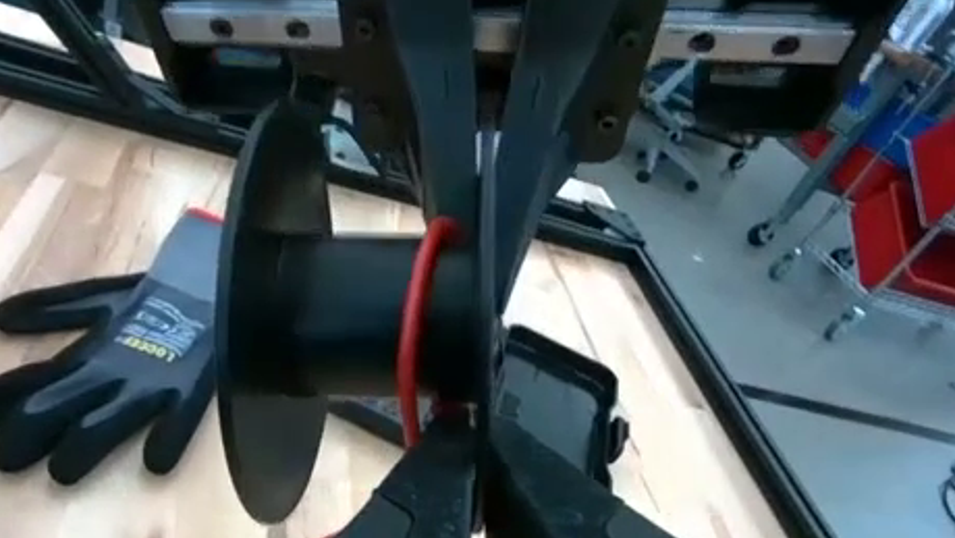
How far should the hand move laterally to line up with the small black disc at [279, 416] (cm)? Return JSON. Use signs: + is left.
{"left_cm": 3.7}

Lateral shift needed to align the end effector with the glove (cm)? Return JSON. Use signs: + is left.
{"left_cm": 15.8}

How far forward along the tool axis does the glove sit relative to the gripper's fingertips (cm)? Return JSON.
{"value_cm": 21.7}

